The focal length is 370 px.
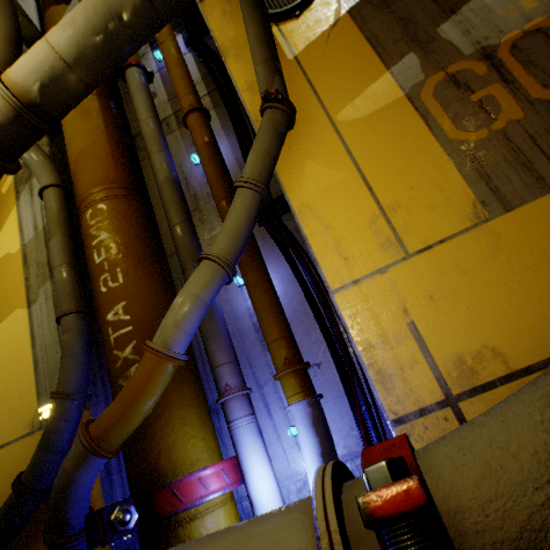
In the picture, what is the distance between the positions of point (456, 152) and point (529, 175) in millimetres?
557

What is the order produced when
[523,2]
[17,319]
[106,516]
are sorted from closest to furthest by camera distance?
[106,516]
[523,2]
[17,319]

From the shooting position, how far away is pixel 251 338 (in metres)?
3.57

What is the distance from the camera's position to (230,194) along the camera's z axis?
145 inches

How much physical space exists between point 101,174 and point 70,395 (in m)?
2.18

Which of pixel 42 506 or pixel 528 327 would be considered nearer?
pixel 528 327

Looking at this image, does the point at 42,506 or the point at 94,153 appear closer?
the point at 42,506

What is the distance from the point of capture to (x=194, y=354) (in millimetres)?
3709

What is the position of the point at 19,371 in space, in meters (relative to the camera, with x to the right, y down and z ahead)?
(-2.58, 0.98, 3.77)

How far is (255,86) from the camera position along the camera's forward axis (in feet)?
12.8

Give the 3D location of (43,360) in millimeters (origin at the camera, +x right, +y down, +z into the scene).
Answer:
(-2298, 852, 3711)

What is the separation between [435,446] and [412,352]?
1.11m

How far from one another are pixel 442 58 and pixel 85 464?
429 centimetres

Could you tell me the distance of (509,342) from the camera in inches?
97.7

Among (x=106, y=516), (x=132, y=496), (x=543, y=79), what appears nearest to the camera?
(x=106, y=516)

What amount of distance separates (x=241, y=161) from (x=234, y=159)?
0.33 ft

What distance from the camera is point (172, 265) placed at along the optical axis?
4.12 m

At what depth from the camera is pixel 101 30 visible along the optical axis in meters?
3.12

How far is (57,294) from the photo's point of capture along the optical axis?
3.58 m

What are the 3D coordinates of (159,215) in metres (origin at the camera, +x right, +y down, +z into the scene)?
(-1.35, -0.69, 4.39)

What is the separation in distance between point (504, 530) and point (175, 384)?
2.43 m

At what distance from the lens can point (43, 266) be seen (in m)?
4.10
